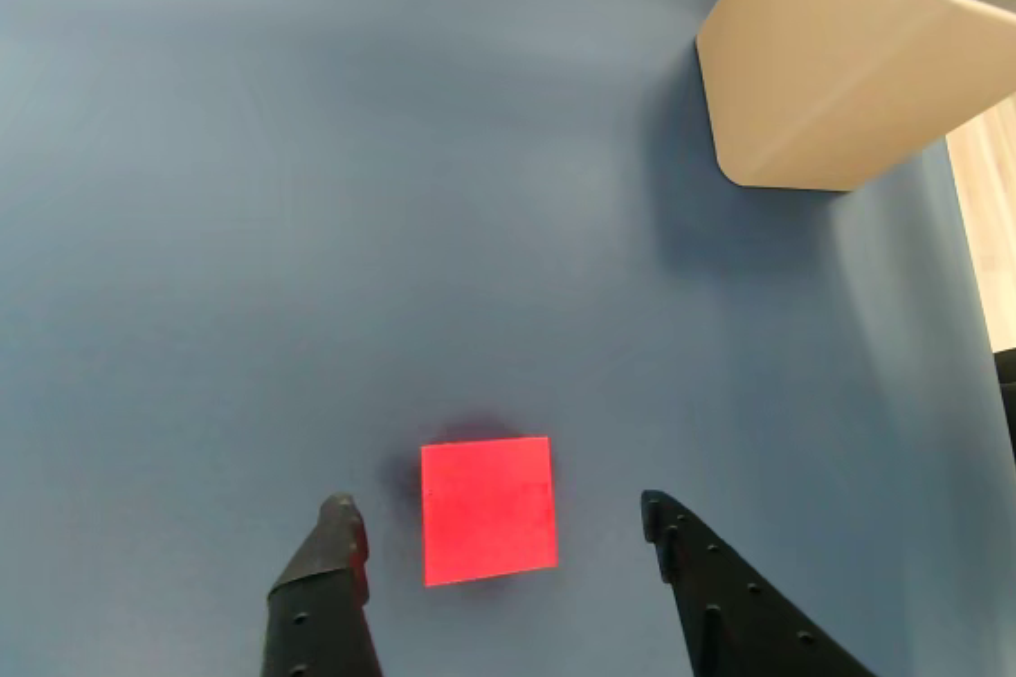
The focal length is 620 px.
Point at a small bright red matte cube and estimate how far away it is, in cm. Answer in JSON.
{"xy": [498, 532], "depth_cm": 17.2}
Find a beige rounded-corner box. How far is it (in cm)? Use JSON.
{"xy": [851, 49], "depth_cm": 19.2}
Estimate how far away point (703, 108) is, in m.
0.26
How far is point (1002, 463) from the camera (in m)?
0.27
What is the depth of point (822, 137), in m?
0.23
